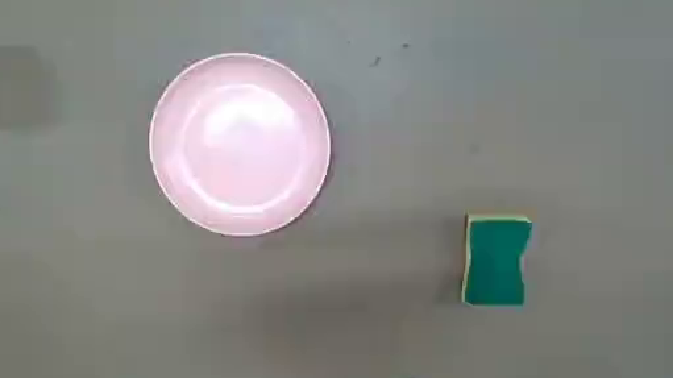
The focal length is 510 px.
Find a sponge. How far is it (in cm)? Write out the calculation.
Position in the image: (497, 237)
Edges: (493, 304), (499, 215)
Apparent size = √((499 - 493)² + (304 - 215)²) = 89 px
Real size ≈ 10.3 cm
Depth = focal length · real size / apparent size = 510 · 10.3 / 89 = 59.0 cm
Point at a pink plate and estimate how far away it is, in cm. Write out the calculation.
Position in the image: (240, 128)
Edges: (240, 54), (240, 235)
Apparent size = 235 - 54 = 181 px
Real size ≈ 19.7 cm
Depth = focal length · real size / apparent size = 510 · 19.7 / 181 = 55.5 cm
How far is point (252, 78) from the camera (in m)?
0.560
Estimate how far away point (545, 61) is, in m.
0.552
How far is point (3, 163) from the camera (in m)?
0.593
